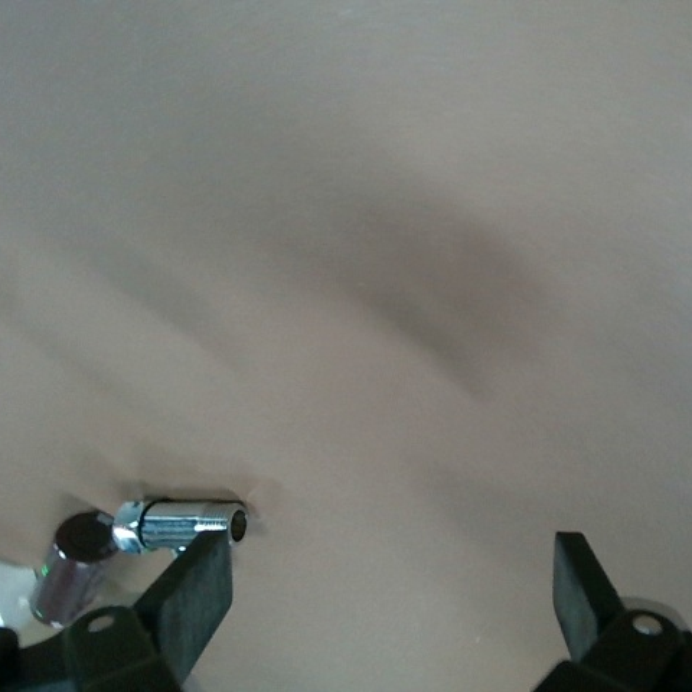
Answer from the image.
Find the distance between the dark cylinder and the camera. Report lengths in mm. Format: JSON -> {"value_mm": 266}
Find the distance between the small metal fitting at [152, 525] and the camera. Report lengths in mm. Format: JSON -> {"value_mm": 254}
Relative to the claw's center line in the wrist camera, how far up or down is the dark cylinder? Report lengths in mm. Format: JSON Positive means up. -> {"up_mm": -54}
